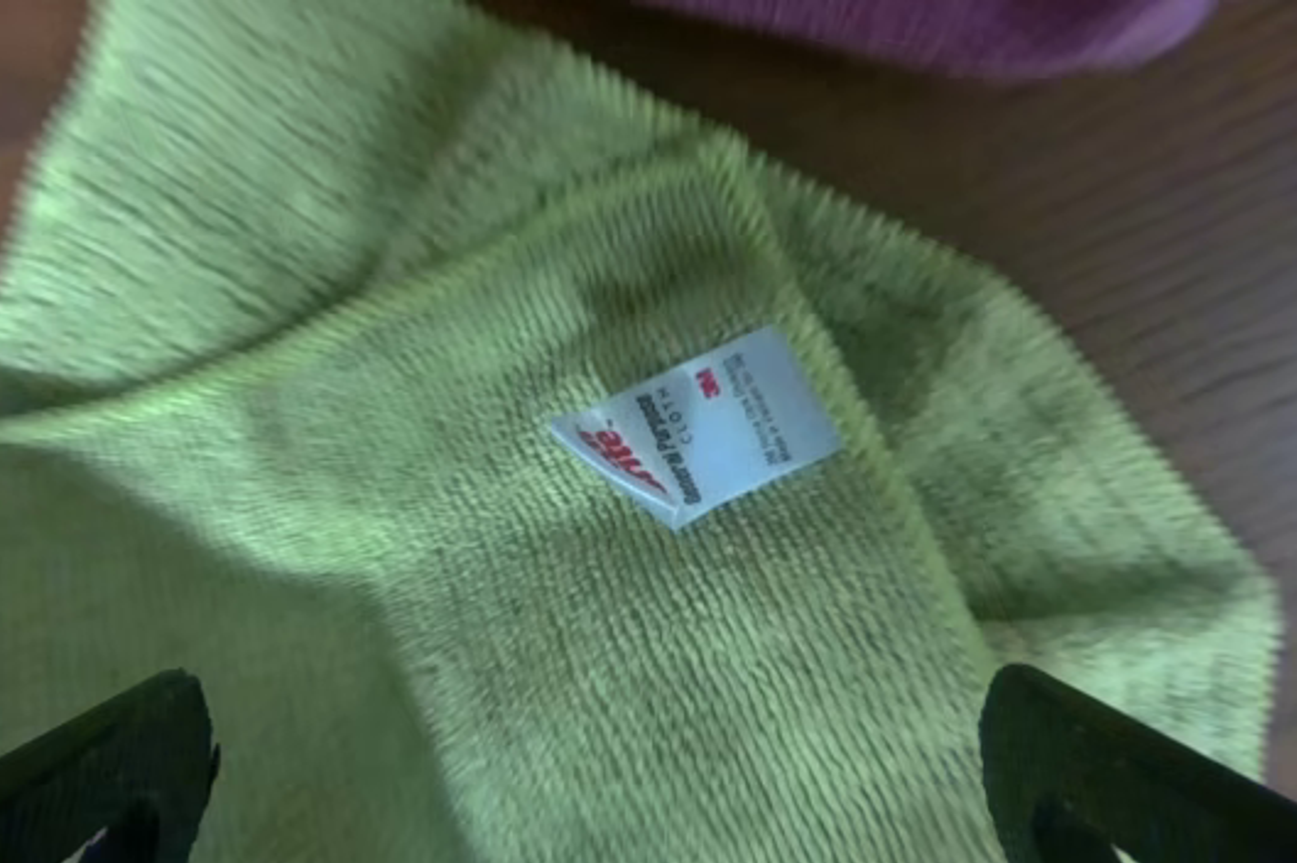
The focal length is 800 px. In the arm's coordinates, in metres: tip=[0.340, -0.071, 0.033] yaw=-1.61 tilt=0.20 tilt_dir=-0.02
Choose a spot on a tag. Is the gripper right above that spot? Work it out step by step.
Tag: at (719, 427)
Spot straight below the gripper: (583, 651)
Error right in the image ≈ 0.019 m
Error up in the image ≈ 0.032 m
Image right, in the arm's axes = (cos(yaw), sin(yaw)) = (cos(-1.61), sin(-1.61)) = (-0.039, -0.999)
Image up, in the arm's axes = (-sin(yaw), cos(yaw)) = (0.999, -0.039)
Move = error right × image right + error up × image up = 0.019 × (-0.039, -0.999) + 0.032 × (0.999, -0.039) = (0.031, -0.020) m
New position = tip + move = (0.340, -0.071) + (0.031, -0.020) = (0.371, -0.091) m
Distance to move = √(0.031² + (-0.020)²) = 0.037 m
Lined up (within 0.02 m)? 0.037 ≥ 0.02, so no
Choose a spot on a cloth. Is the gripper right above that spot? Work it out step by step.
Cloth: at (381, 234)
Spot straight below the gripper: (583, 651)
Error right in the image ≈ -0.032 m
Error up in the image ≈ 0.058 m
Image right, in the arm's axes = (cos(yaw), sin(yaw)) = (cos(-1.61), sin(-1.61)) = (-0.039, -0.999)
Image up, in the arm's axes = (-sin(yaw), cos(yaw)) = (0.999, -0.039)
Move = error right × image right + error up × image up = -0.032 × (-0.039, -0.999) + 0.058 × (0.999, -0.039) = (0.059, 0.030) m
New position = tip + move = (0.340, -0.071) + (0.059, 0.030) = (0.399, -0.041) m
Distance to move = √(0.059² + 0.030²) = 0.066 m
Lined up (within 0.02 m)? 0.066 ≥ 0.02, so no
